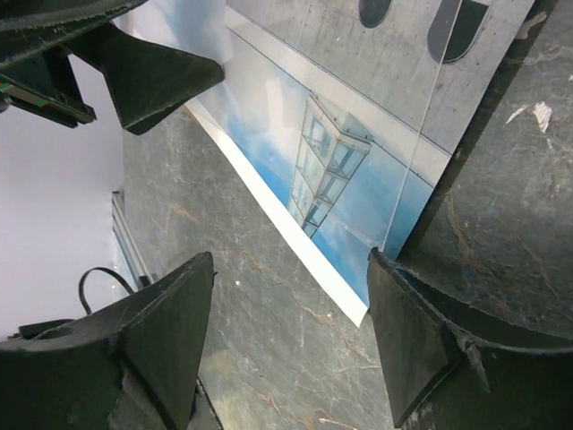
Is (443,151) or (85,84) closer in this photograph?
(443,151)

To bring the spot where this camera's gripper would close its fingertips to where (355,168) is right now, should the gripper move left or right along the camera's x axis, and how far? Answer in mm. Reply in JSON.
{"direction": "right", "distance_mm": 27}

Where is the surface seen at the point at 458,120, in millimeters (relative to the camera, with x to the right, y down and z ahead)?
(52, -29, 116)

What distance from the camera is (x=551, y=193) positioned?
10.2cm

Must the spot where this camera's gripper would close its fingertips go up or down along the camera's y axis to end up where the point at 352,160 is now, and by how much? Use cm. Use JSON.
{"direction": "up", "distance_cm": 3.9}

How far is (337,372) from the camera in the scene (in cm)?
19.3

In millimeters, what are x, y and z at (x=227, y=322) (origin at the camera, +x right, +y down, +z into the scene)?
(-46, 85, 307)

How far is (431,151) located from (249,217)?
0.485 ft

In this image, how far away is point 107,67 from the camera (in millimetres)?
256

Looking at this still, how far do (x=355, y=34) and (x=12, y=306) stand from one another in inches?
30.36

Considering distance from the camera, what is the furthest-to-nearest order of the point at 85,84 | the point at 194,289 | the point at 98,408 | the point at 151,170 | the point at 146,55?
the point at 85,84, the point at 151,170, the point at 146,55, the point at 194,289, the point at 98,408

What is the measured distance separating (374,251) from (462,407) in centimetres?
7.8

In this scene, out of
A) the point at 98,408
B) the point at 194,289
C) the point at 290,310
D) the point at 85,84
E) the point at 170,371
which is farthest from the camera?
the point at 85,84

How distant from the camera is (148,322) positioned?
82 millimetres

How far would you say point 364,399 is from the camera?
178 mm

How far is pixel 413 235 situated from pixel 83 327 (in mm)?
110

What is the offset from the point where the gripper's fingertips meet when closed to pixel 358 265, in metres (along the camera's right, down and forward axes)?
(0.029, 0.004, 0.012)

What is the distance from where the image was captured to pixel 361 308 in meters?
0.164

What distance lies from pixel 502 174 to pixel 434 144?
0.023m

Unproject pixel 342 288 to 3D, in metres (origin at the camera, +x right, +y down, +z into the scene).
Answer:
(0.025, 0.033, 0.173)

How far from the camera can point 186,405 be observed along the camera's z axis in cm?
11.1

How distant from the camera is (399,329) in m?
0.102

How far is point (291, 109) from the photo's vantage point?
0.190 m

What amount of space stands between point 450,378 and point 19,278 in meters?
0.770

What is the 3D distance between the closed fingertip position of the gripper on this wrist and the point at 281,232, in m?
0.061

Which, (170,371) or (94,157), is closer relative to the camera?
(170,371)

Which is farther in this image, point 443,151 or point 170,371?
point 443,151
